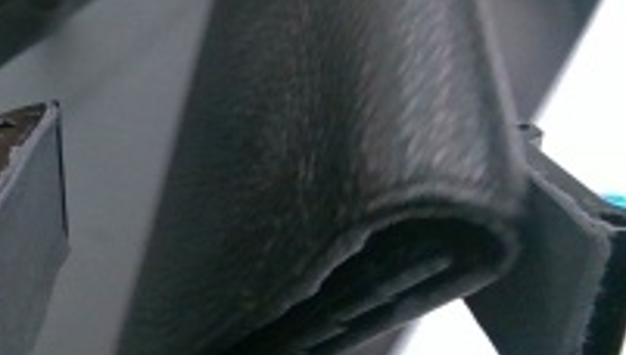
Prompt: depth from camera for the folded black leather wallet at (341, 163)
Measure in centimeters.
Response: 8.5 cm

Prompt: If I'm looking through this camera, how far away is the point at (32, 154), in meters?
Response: 0.087 m

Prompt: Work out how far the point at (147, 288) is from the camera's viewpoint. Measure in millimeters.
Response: 142 mm

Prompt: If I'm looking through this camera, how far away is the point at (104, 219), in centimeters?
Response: 16.3 cm

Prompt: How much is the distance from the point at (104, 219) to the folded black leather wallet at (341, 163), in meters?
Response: 0.097 m

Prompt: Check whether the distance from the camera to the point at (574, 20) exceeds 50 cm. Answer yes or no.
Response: no

